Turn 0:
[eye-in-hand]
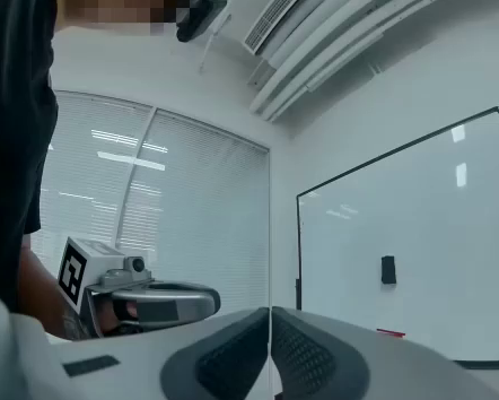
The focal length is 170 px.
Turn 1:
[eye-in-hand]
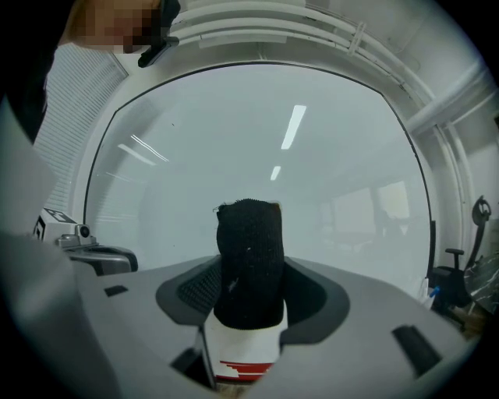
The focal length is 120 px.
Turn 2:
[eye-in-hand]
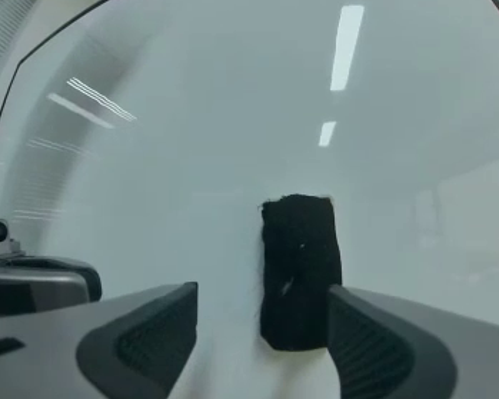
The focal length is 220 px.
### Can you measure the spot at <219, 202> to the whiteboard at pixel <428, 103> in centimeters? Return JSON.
{"answer_cm": 24}

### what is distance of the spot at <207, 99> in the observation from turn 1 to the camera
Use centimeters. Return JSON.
{"answer_cm": 27}

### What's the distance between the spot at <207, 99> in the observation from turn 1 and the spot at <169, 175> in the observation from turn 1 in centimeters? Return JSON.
{"answer_cm": 25}

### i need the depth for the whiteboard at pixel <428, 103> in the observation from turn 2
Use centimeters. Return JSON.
{"answer_cm": 17}

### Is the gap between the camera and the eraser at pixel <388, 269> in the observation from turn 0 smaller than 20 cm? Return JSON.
{"answer": false}

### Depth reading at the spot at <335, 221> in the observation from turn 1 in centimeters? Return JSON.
{"answer_cm": 19}

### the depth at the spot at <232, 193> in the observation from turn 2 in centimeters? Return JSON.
{"answer_cm": 21}

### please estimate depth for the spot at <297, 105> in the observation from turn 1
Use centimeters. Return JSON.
{"answer_cm": 26}

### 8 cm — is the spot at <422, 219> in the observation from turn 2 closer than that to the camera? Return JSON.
{"answer": false}

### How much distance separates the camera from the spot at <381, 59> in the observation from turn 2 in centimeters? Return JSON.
{"answer_cm": 19}

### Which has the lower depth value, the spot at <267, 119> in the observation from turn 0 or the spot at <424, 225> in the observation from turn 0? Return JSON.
{"answer": "spot at <424, 225> in the observation from turn 0"}

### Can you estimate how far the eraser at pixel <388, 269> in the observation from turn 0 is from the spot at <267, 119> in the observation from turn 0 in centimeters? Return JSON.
{"answer_cm": 183}

